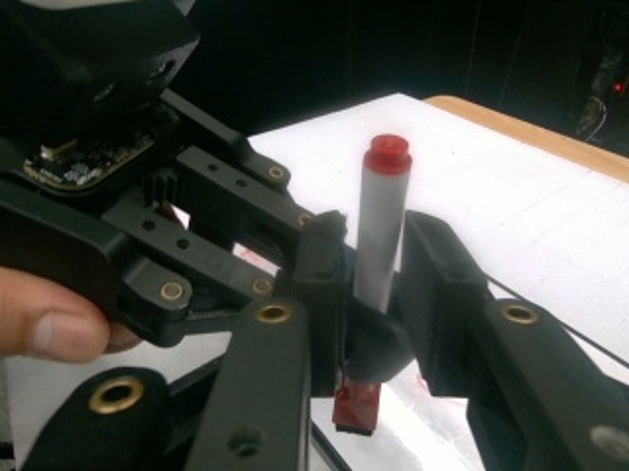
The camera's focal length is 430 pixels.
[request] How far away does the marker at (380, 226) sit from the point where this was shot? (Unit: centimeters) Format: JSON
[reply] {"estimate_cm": 9.9}
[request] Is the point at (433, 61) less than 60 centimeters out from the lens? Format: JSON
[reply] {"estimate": false}
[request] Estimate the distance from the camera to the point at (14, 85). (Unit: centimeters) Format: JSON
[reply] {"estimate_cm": 8.9}
